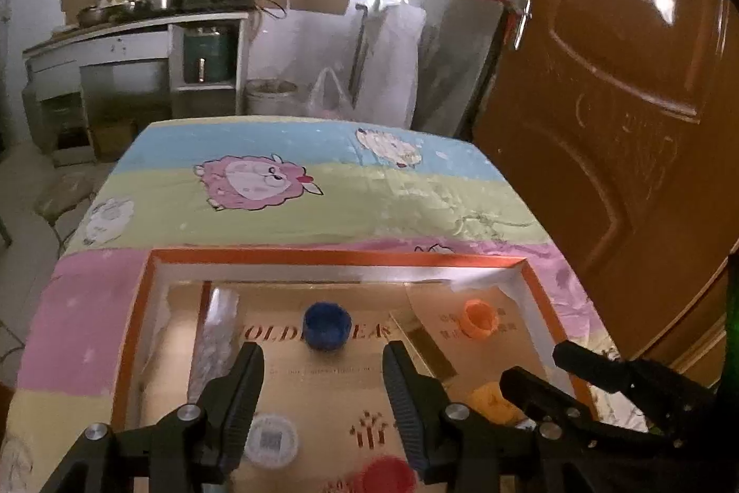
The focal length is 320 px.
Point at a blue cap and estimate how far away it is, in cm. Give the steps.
Location: (327, 324)
Edges: (302, 324), (351, 330)
Apparent size = √((351 − 302)² + (330 − 324)²) = 49 px
Actual size ≈ 3.1 cm
Distance = focal length × actual size / apparent size = 320 × 3.1 / 49 = 20.2 cm
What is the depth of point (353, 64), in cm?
164.4
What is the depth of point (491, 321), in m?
0.220
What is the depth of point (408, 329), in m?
0.195
